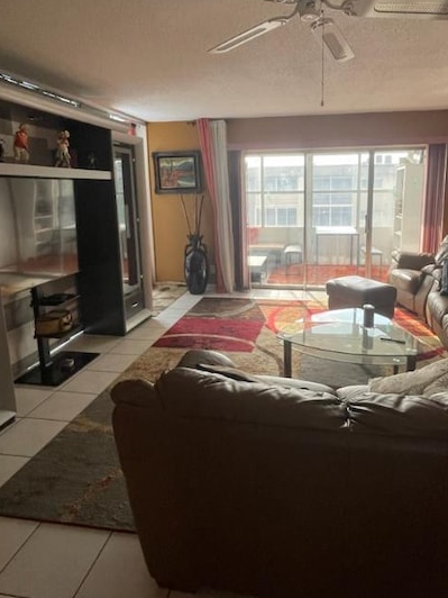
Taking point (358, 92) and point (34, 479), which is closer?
point (34, 479)

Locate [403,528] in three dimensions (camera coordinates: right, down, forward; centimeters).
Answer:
(52, 65, 116)

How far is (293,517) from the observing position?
125cm

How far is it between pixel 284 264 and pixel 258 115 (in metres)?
2.18

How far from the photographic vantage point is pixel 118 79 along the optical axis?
3.18 m

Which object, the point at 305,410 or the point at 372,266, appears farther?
the point at 372,266

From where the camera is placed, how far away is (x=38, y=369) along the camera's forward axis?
3394 millimetres

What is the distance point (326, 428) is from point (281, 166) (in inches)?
187

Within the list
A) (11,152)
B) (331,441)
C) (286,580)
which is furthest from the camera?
(11,152)

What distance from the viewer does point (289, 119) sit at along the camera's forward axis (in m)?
4.85

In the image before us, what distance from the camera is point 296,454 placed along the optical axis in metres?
1.16

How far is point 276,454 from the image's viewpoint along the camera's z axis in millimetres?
1174

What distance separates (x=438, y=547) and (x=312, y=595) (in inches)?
18.7

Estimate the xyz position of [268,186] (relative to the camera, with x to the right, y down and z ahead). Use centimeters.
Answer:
(67, -166, 549)

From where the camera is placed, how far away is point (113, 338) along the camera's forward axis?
13.2 feet

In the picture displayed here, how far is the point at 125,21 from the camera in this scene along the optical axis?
6.69 feet

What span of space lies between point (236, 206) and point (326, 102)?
5.95ft

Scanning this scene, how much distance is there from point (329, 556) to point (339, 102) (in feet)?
13.6

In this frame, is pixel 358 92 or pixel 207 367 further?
pixel 358 92

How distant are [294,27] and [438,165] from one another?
11.1 feet

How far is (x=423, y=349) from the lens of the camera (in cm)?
306

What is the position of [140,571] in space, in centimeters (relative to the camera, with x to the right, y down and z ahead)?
(-30, 102, 166)

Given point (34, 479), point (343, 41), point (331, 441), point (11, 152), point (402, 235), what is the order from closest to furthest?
point (331, 441) → point (343, 41) → point (34, 479) → point (11, 152) → point (402, 235)
